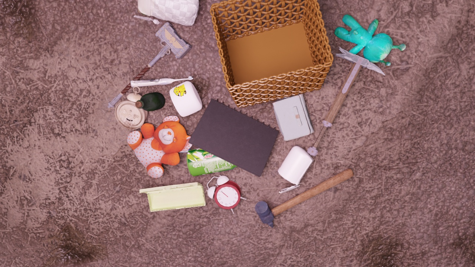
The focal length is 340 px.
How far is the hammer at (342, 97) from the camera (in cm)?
99.1
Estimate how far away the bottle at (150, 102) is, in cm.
98.4
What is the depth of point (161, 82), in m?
1.01
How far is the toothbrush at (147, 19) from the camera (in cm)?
94.4
